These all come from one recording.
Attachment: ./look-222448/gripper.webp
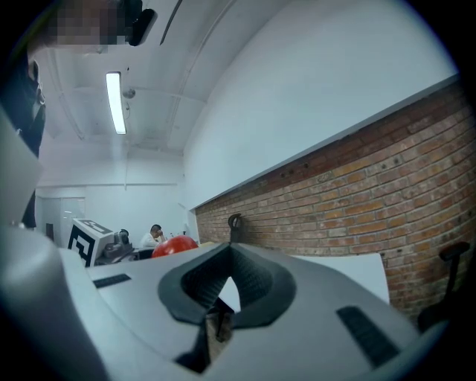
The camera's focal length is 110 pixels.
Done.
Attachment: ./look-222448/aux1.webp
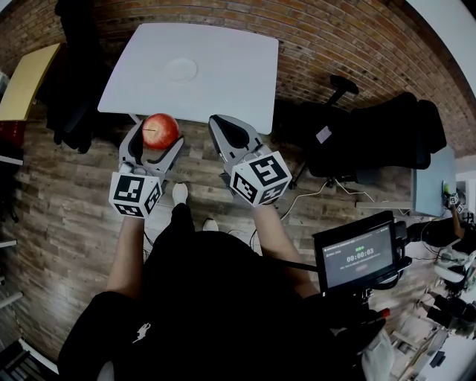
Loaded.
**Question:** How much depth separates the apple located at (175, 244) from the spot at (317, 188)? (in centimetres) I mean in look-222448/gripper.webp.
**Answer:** About 48.8 cm

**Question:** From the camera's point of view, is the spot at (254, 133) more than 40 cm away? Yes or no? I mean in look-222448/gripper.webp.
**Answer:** Yes

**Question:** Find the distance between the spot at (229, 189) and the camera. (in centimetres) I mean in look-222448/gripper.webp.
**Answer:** About 120.5 cm

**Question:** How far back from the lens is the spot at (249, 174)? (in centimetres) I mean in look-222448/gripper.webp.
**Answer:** About 91.7 cm

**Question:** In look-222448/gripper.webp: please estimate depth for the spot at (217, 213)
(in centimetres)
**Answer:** About 163.7 cm

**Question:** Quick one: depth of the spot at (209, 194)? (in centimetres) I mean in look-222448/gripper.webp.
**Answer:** About 152.3 cm

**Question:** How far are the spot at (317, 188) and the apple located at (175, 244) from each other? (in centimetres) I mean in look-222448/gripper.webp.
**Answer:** About 78.4 cm

